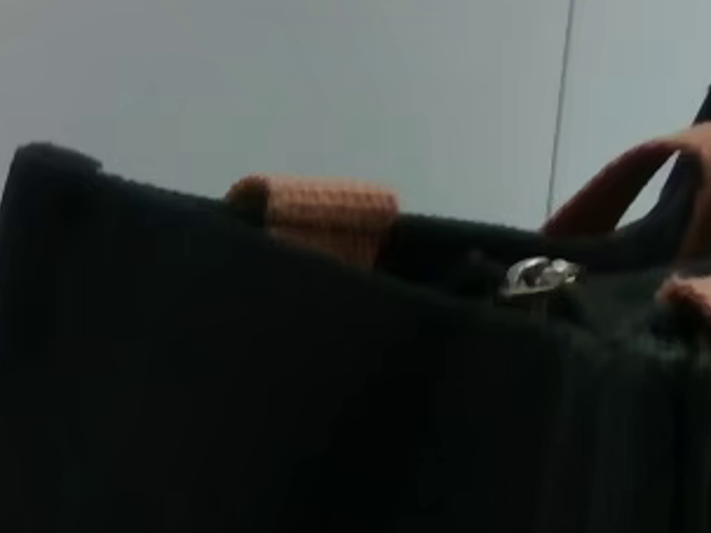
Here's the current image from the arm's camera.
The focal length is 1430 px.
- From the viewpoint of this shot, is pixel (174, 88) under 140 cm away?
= Yep
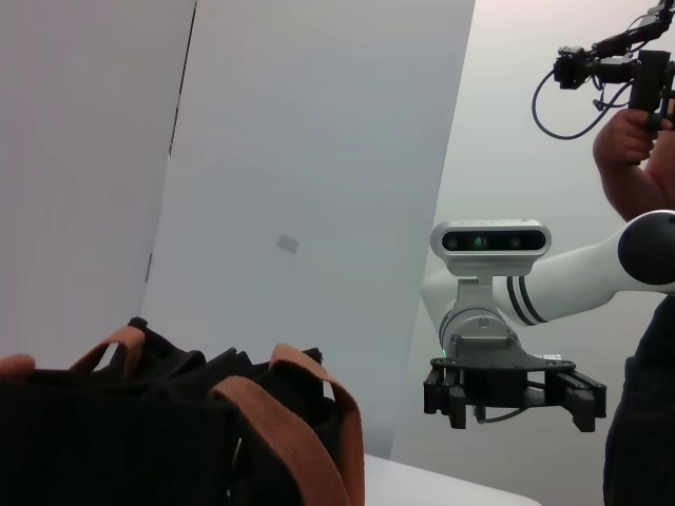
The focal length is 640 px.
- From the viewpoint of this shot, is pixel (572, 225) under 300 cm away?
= Yep
